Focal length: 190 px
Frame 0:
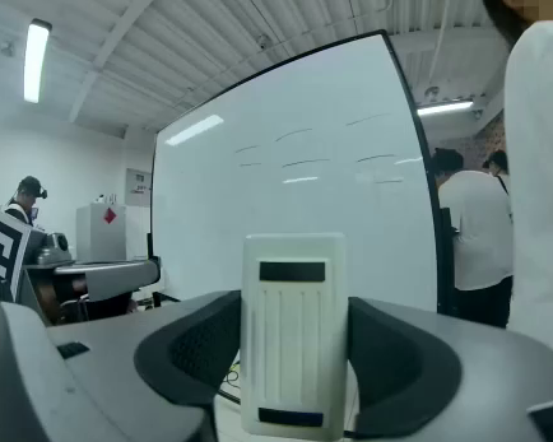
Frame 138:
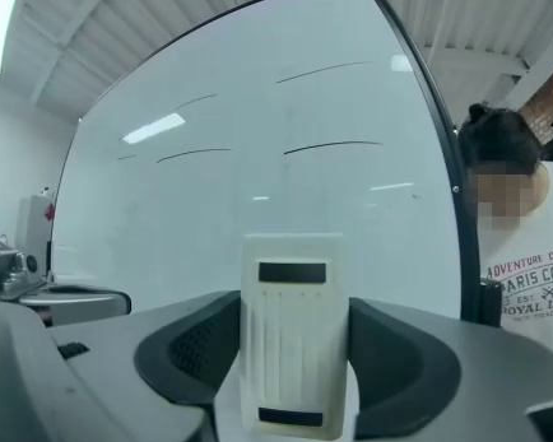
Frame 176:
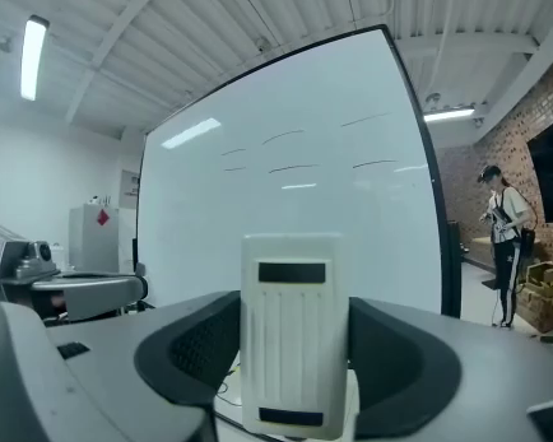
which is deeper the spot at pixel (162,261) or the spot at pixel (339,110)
the spot at pixel (162,261)
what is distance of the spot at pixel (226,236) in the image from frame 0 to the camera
~0.659 metres
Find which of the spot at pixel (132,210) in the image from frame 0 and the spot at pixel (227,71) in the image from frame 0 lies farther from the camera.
the spot at pixel (132,210) in the image from frame 0
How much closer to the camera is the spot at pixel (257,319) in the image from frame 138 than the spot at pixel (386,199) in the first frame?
0.322 metres
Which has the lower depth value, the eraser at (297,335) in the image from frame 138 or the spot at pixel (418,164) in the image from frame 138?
the eraser at (297,335) in the image from frame 138
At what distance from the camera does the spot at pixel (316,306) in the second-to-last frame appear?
~0.080 metres
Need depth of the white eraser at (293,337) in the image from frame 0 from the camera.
~0.079 metres
